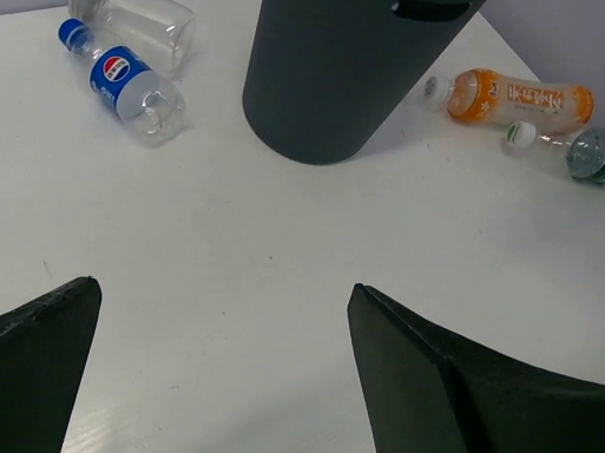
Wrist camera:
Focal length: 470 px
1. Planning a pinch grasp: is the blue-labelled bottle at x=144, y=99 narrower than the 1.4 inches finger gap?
no
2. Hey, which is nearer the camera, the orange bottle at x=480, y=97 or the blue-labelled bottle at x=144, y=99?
Pretty sure it's the blue-labelled bottle.
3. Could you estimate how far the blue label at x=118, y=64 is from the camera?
Around 44.8 centimetres.
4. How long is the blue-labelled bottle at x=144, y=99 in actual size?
Roughly 16.1 centimetres.
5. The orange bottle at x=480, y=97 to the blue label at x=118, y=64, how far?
~42.3 centimetres
